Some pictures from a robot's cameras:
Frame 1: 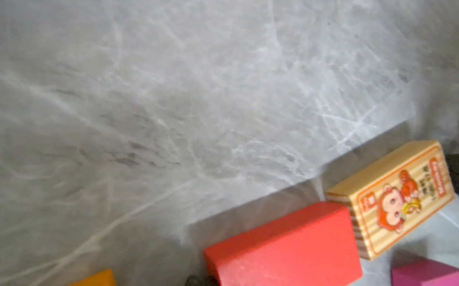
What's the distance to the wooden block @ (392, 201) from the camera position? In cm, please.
12 centimetres.
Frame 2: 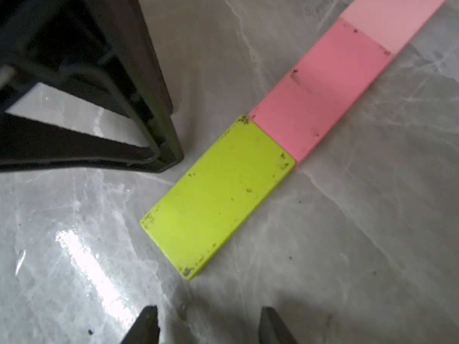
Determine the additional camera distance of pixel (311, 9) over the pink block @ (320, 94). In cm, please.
3 centimetres.
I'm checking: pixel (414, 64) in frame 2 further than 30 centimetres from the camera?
No.
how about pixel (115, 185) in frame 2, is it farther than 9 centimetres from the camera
Yes.
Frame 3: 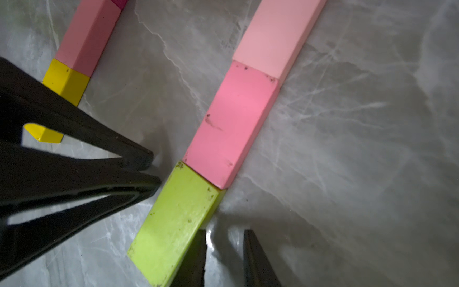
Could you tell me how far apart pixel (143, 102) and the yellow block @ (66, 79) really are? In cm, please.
7 centimetres.
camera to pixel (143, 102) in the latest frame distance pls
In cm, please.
13 centimetres.
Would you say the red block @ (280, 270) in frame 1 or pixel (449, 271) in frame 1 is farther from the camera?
Pixel (449, 271) in frame 1.
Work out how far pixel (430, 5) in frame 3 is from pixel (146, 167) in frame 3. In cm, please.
18 centimetres.
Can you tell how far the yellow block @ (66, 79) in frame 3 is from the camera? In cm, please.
14 centimetres.
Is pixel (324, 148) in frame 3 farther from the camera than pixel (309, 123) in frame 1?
No.
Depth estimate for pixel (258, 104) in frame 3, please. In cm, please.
9 centimetres.
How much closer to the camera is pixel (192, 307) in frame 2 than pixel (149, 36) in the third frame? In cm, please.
3 centimetres.
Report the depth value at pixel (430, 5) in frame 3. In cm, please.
9 centimetres.
